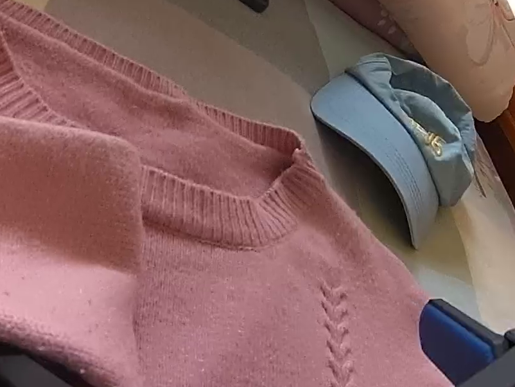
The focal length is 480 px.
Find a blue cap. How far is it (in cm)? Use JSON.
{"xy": [390, 105], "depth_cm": 39.2}
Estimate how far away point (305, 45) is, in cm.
43.7
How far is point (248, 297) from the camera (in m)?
0.202
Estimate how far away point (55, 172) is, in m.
0.136
